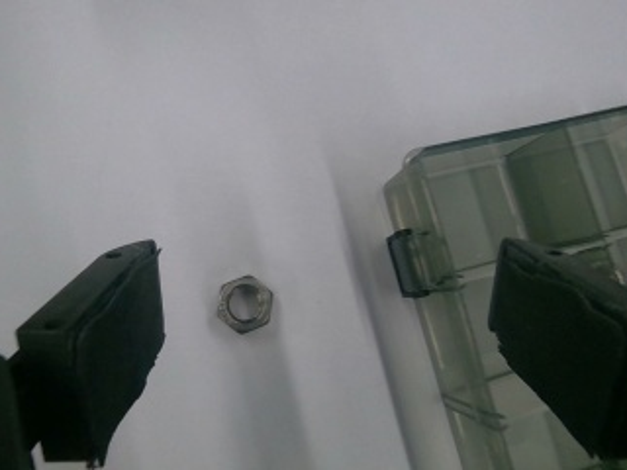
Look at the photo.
**Question:** Which of these two is further from the camera: point 326,259, point 484,412?
**Answer:** point 326,259

**Question:** What is the depth value of the small steel hex nut located at 247,302? A rough figure will do. Don't use digits.
**Answer:** seven inches

**Question:** Could you estimate how far the box located at 549,196 is from the camera? A rough figure will do. Don't use digits.
**Answer:** seven inches

**Question:** How far off is point 363,427 from whoever took this picture? A rough figure will do. Don't use digits.
**Answer:** seven inches

**Question:** What's the distance to point 40,234 from the camera position? A rough figure will do. Don't use digits.
**Answer:** six inches

